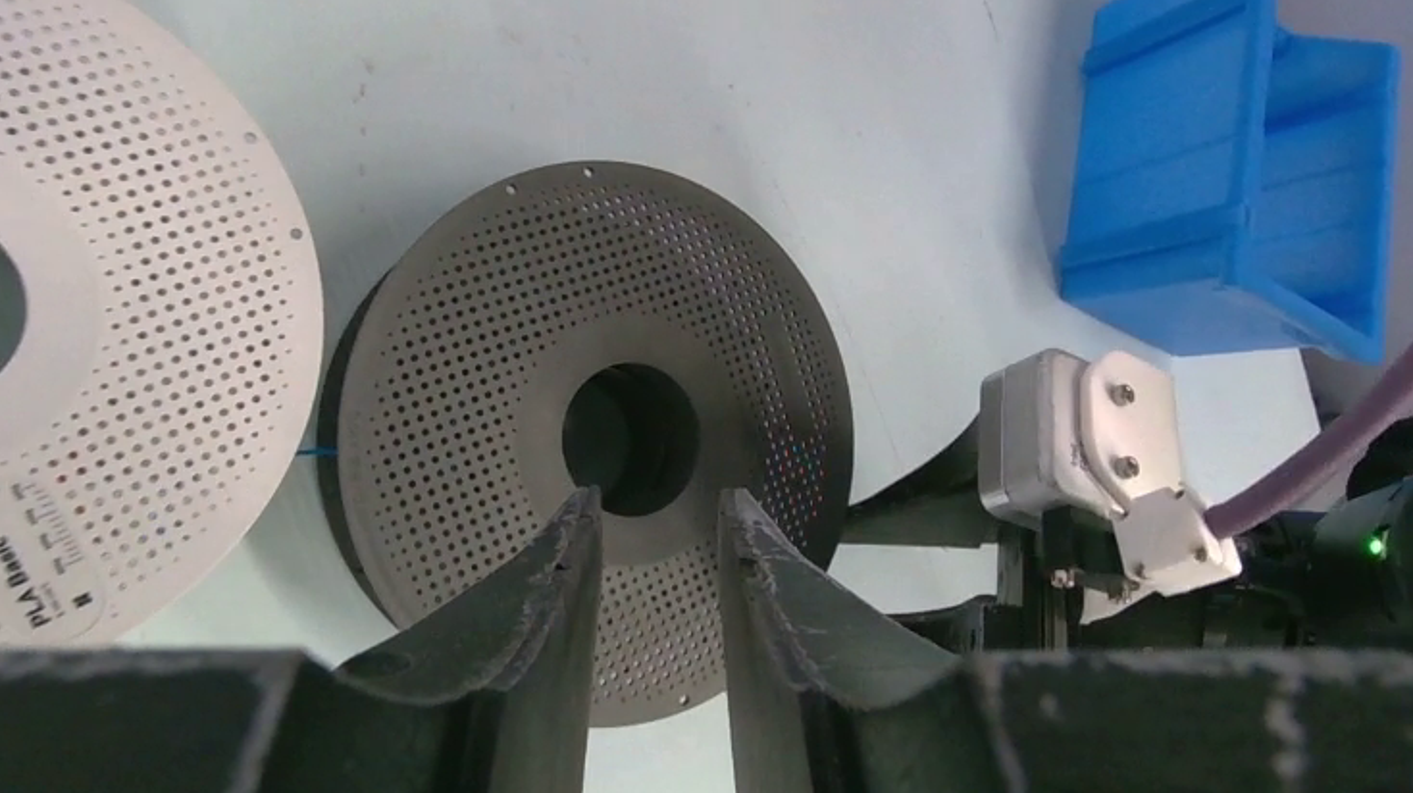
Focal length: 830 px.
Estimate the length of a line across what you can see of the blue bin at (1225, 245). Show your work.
Real size ~ 17.6 cm
Opposite edges: (1081, 139), (1390, 155)
Size in pixels = sqrt((1390 - 1081)**2 + (155 - 139)**2) = 309 px
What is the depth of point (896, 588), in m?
0.434
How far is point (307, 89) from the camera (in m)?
0.311
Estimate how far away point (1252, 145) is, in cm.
41.8
